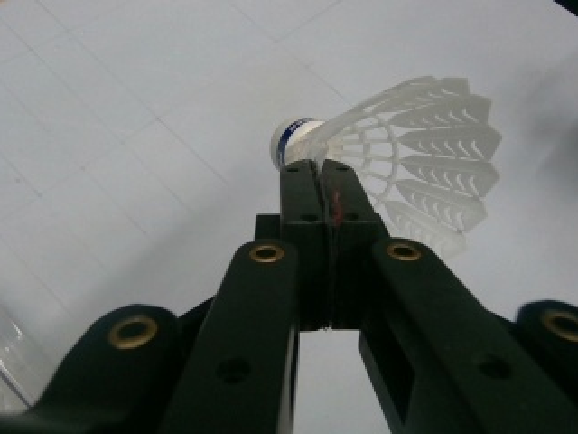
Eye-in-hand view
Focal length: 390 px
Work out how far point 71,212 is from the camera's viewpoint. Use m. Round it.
0.24 meters.
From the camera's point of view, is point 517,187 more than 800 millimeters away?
No.
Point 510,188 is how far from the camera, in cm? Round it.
30 centimeters.
